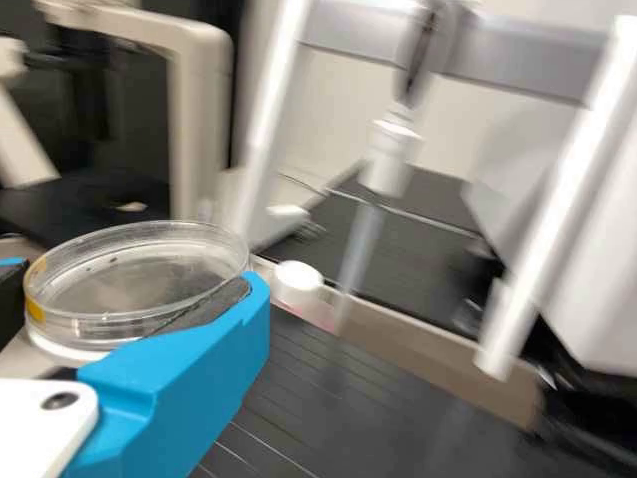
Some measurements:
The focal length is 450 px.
[request] How far is the surface at (602, 393) from where the picture was taken? Answer in a sentence.
[reply] Looking through the camera, the surface at (602, 393) is about 375 mm away.
[request] For this image, determine the depth of the surface at (593, 263). Answer in a sentence.
[reply] The surface at (593, 263) lies at roughly 358 mm from the camera.
[request] The surface at (613, 214) or the surface at (269, 130), farther from camera? Answer in a sentence.
[reply] Between the surface at (613, 214) and the surface at (269, 130), the greater distance from the camera belongs to the surface at (269, 130).
[request] If I'm looking through this camera, how far away is the surface at (205, 131)? Answer in a sentence.
[reply] The surface at (205, 131) appears at a camera distance of 391 mm.
[request] depth from camera for the surface at (218, 60)
Answer in a sentence.
[reply] From the viewpoint of this photo, the surface at (218, 60) is 373 mm away.
[request] What's the camera depth reading for the surface at (425, 440)? Answer in a sentence.
[reply] From where the picture was taken, the surface at (425, 440) is about 342 mm away.
[request] Any idea how far the surface at (205, 131) is from the surface at (425, 440)? Answer in a sentence.
[reply] A string stretched from the surface at (205, 131) to the surface at (425, 440) would measure 307 mm.
